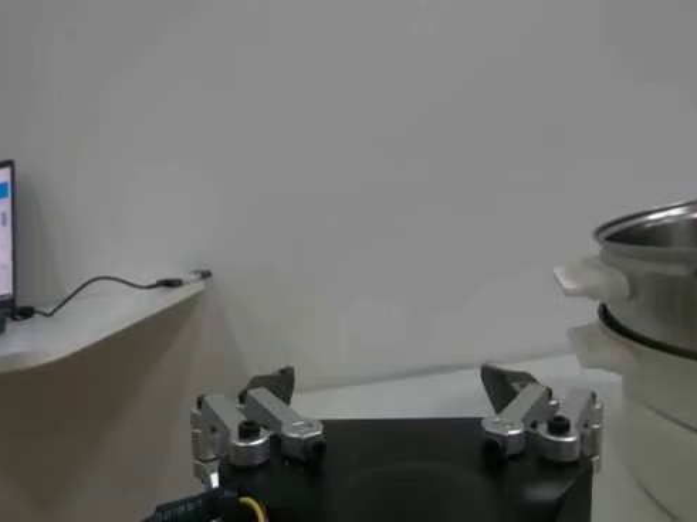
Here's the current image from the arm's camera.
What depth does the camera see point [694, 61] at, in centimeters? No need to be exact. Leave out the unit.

61

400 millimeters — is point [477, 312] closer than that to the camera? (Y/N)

N

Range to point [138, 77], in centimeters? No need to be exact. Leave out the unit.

71

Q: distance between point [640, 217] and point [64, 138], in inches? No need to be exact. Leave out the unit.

32

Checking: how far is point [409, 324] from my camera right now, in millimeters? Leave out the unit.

721

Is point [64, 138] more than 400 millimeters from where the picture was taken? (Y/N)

Y

